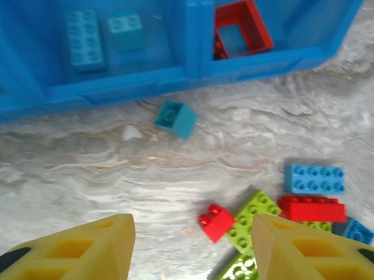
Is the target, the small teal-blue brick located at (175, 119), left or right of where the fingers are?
left
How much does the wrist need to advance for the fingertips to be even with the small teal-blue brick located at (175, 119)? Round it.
6 inches
